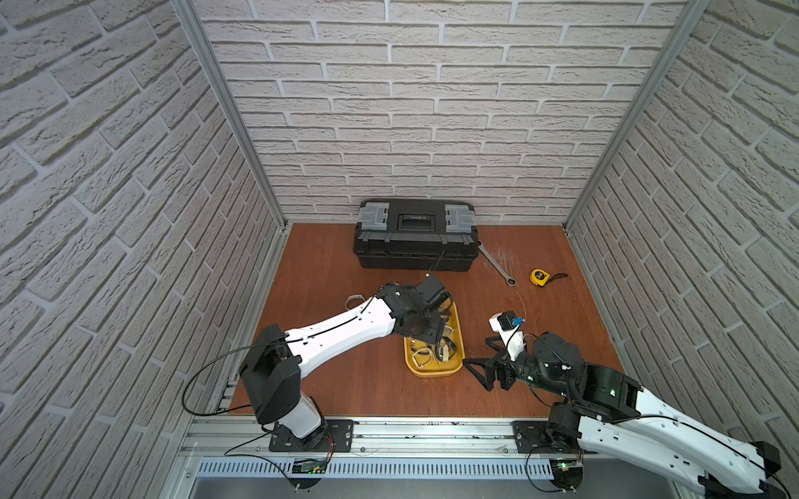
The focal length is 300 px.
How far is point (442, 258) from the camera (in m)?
0.994
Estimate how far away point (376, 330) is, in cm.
52.7
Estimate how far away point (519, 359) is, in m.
0.601
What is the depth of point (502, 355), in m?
0.609
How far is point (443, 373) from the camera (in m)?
0.810
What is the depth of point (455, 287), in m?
1.045
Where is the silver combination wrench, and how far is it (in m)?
(511, 281), 1.054 m
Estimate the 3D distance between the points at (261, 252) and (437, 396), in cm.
79.8
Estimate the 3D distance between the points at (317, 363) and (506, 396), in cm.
58.4
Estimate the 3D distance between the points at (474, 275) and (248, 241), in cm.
79.1
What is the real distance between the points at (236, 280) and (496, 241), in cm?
92.2
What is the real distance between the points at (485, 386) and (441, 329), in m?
0.166
